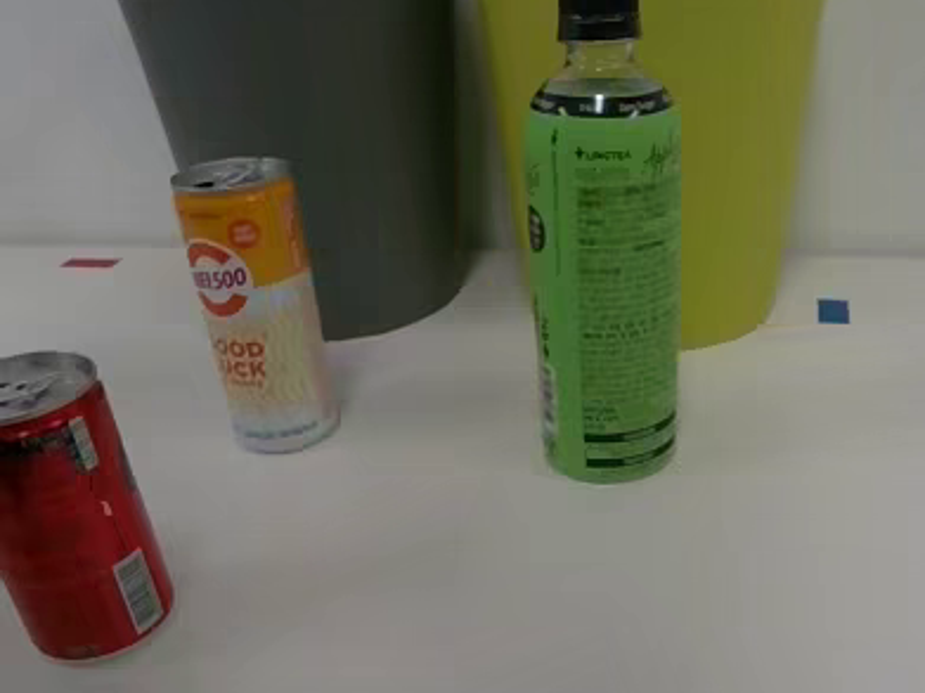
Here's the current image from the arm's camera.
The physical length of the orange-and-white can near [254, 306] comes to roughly 14.0 cm.
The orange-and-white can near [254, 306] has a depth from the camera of 42.2 cm.
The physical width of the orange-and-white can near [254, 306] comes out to 5.3 cm.
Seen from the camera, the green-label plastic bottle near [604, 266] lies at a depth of 37.0 cm.
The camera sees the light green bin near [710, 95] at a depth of 45.9 cm.
